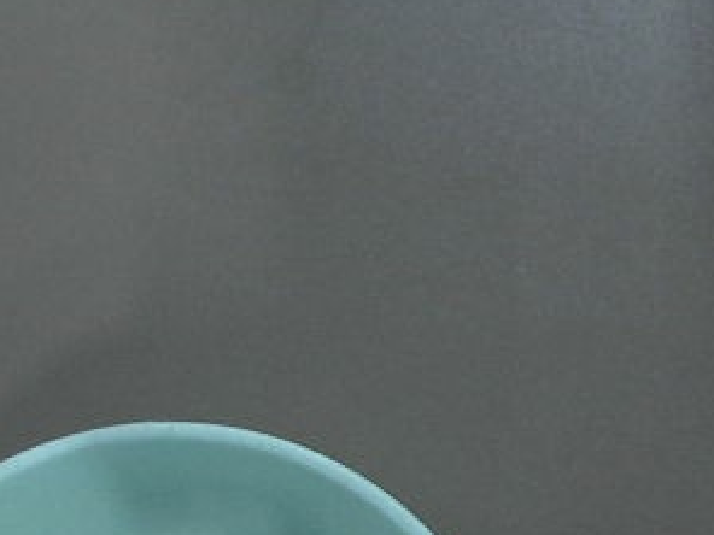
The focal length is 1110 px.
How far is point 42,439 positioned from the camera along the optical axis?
0.883 ft

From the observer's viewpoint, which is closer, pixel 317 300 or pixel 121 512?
pixel 121 512

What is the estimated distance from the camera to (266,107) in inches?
10.72

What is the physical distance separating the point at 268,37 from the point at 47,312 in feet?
0.274

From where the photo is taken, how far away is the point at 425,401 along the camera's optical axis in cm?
25.7

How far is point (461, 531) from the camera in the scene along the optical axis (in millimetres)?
251

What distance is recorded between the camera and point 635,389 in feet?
0.820

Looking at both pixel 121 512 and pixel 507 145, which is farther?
pixel 507 145

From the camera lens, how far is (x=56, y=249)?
27.5cm

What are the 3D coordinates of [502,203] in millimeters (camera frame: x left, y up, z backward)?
(-34, 15, -261)

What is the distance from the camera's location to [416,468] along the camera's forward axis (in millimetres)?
255

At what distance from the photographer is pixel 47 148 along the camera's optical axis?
10.98 inches

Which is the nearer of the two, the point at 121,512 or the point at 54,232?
the point at 121,512

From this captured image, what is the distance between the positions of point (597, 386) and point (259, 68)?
0.361 ft

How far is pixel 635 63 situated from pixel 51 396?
0.157 metres

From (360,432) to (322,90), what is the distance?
0.082 metres

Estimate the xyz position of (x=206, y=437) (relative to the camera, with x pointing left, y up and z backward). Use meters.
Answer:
(0.028, -0.031, -0.209)

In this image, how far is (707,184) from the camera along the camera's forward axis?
0.833 feet

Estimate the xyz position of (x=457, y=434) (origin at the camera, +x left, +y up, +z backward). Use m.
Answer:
(-0.023, -0.039, -0.255)

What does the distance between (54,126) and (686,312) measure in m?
0.156

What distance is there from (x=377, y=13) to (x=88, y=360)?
0.107 meters
